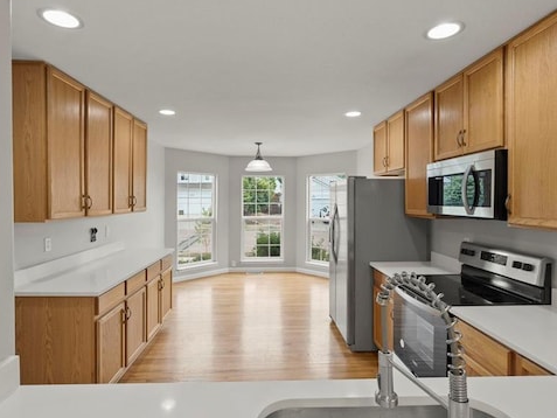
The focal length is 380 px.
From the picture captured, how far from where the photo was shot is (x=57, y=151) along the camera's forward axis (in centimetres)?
252

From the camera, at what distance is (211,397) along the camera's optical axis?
105cm

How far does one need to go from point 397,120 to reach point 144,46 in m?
2.46

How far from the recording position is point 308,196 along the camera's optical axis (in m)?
7.16

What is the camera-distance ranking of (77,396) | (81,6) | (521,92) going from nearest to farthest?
(77,396), (81,6), (521,92)

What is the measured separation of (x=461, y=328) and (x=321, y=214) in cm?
502

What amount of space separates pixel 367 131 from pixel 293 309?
247cm

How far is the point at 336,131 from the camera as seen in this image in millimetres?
4592

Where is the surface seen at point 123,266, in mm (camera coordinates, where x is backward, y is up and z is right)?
(-3336, -509, -1376)

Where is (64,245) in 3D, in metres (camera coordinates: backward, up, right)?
(-3.24, -0.31, -1.84)

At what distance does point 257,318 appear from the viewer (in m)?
4.61

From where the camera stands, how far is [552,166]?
174cm

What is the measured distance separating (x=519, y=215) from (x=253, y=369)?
237cm

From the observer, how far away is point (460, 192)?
242cm

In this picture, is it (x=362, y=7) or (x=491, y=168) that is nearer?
(x=362, y=7)

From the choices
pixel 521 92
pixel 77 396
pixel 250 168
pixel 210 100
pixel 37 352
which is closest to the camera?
pixel 77 396

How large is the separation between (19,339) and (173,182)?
13.6 ft

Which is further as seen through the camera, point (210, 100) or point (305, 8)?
point (210, 100)

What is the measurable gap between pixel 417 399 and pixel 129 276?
2.49m

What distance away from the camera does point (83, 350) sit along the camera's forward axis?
2421 millimetres

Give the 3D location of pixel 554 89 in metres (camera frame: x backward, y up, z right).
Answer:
(-1.73, 0.55, 1.27)

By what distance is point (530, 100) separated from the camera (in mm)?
1881

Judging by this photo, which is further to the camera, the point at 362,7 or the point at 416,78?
the point at 416,78
